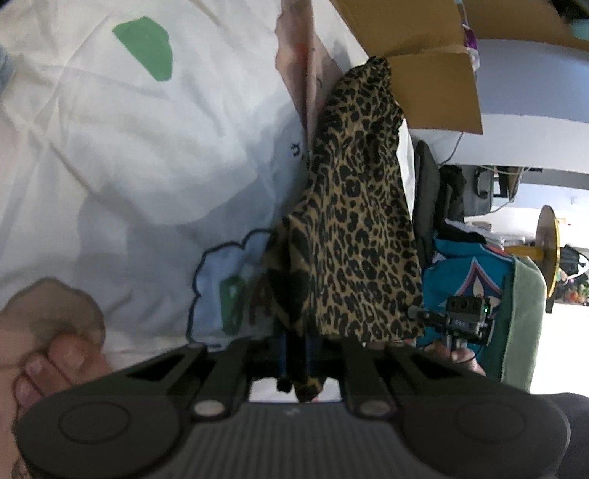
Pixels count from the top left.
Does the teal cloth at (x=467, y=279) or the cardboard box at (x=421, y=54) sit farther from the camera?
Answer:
The teal cloth.
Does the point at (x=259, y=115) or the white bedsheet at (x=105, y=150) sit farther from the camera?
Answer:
The point at (x=259, y=115).
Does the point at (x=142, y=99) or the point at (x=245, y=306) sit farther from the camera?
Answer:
The point at (x=245, y=306).
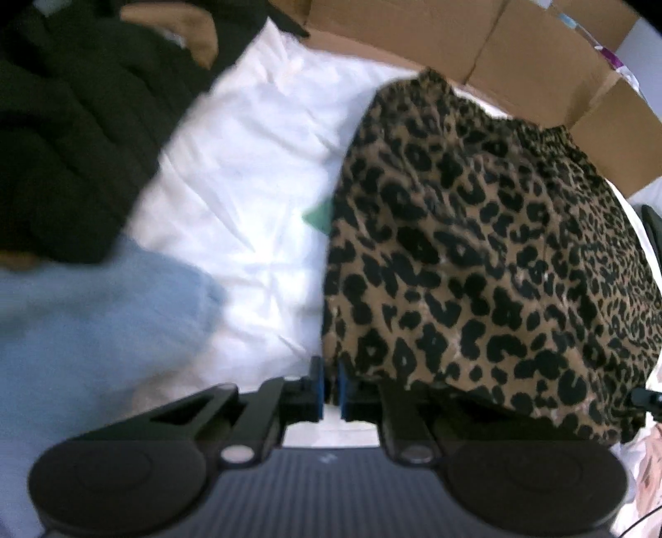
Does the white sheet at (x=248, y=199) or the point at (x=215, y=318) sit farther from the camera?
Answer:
The white sheet at (x=248, y=199).
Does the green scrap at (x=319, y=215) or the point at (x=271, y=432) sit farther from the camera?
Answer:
The green scrap at (x=319, y=215).
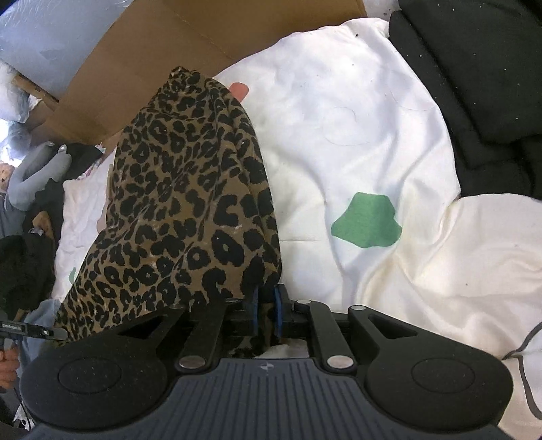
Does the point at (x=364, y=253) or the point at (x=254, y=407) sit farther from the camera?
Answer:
The point at (x=364, y=253).
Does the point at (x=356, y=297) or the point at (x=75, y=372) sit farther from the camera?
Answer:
The point at (x=356, y=297).
